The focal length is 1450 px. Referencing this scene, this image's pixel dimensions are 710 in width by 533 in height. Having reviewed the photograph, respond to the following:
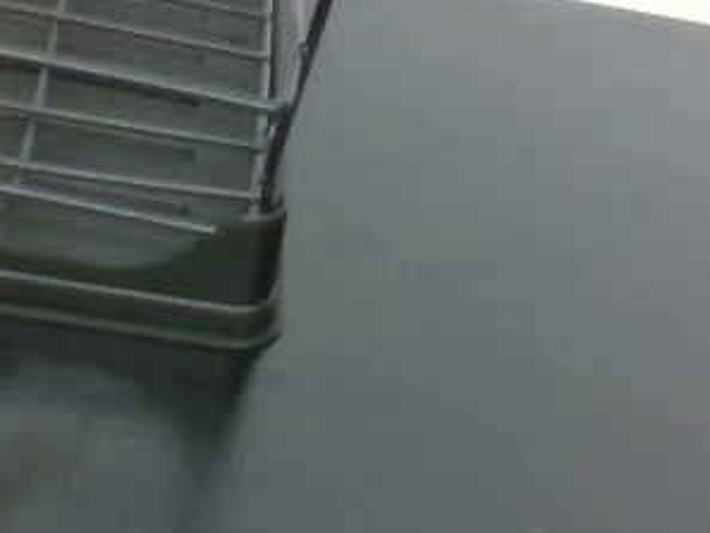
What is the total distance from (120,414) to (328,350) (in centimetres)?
7.3

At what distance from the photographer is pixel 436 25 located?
607mm

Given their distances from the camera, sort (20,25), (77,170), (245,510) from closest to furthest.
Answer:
(245,510) < (77,170) < (20,25)

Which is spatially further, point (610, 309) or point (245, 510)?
point (610, 309)

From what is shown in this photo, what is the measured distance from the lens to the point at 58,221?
0.429 metres

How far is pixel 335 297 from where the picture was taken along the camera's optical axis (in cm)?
45.1

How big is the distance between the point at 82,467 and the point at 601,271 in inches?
8.22

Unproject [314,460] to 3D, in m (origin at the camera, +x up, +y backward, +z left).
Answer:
(-0.053, -0.392, 0.011)

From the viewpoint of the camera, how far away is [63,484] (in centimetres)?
36.0

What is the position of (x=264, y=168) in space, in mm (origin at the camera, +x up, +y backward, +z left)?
(30, -439, 27)

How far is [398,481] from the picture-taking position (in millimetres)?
394

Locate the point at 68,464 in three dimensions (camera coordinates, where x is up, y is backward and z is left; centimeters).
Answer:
(-5.1, -36.5, 7.3)

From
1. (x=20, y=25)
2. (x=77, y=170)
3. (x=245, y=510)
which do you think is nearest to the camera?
(x=245, y=510)

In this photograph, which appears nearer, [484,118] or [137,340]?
[137,340]

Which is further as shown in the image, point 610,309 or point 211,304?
point 610,309

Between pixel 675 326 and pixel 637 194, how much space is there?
74 mm

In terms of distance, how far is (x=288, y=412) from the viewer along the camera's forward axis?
0.403m

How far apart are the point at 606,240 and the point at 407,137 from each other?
0.263ft

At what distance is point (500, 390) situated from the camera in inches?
17.16

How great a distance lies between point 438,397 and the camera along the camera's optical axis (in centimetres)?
42.6

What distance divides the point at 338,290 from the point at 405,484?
0.265 ft

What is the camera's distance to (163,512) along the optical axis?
0.362 meters

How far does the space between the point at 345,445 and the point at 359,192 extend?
124mm
